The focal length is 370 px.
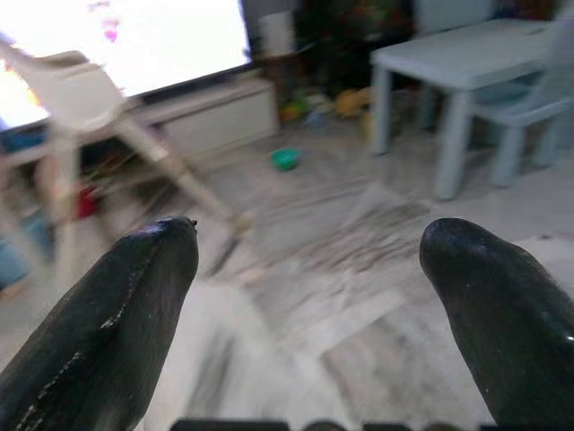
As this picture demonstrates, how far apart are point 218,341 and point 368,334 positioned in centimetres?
39.5

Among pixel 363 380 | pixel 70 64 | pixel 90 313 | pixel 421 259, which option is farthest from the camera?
pixel 70 64

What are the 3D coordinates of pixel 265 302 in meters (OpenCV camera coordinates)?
(-0.071, 0.255, 1.071)

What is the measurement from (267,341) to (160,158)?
617 mm

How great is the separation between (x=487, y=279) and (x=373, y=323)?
0.956 m

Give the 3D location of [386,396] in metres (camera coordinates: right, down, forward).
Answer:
(0.219, 0.412, 0.832)

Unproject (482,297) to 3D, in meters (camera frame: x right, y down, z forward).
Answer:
(0.040, 0.017, 0.077)

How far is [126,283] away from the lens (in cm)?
6.6

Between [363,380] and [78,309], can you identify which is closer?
[78,309]

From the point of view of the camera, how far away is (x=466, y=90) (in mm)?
1123

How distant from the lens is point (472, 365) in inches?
3.22

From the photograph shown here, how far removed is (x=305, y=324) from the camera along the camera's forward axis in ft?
3.257

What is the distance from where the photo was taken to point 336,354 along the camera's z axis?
918 mm

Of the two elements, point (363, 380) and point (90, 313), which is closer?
point (90, 313)

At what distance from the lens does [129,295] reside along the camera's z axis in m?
0.064

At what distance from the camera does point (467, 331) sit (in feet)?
0.270

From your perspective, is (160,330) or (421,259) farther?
(421,259)

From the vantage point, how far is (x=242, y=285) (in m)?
1.134

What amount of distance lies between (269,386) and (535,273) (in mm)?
903

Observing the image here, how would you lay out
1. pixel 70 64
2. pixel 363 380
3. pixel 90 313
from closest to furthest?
1. pixel 90 313
2. pixel 363 380
3. pixel 70 64

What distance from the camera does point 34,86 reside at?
0.881m

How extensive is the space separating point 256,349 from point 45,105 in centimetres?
80.2

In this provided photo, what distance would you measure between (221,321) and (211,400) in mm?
215
